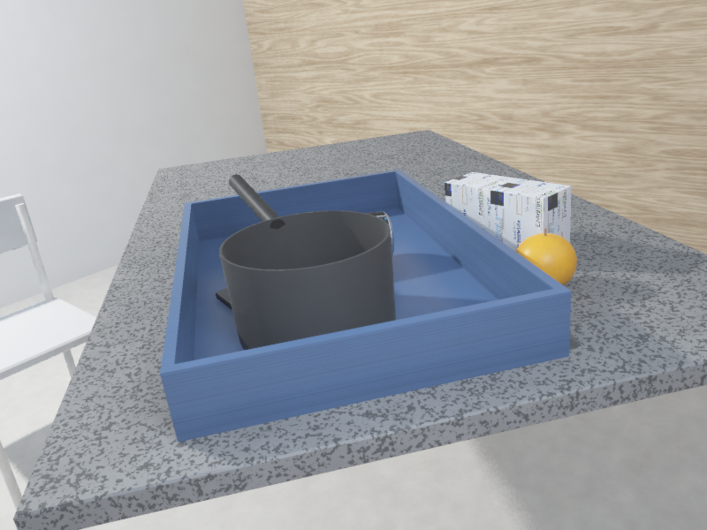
The z-distance from the camera to the spot at (185, 423) is 57 centimetres.
By my estimate, the box at (512, 206) is 85 centimetres from the camera.
Checking the spot at (286, 488) against the spot at (321, 276), the farther from the camera turns out to be the spot at (286, 488).
Of the two, the spot at (299, 238) and the pot at (310, 290), the one nearest the camera is the pot at (310, 290).
The estimated depth of the spot at (505, 382) from the camera is 61 centimetres.
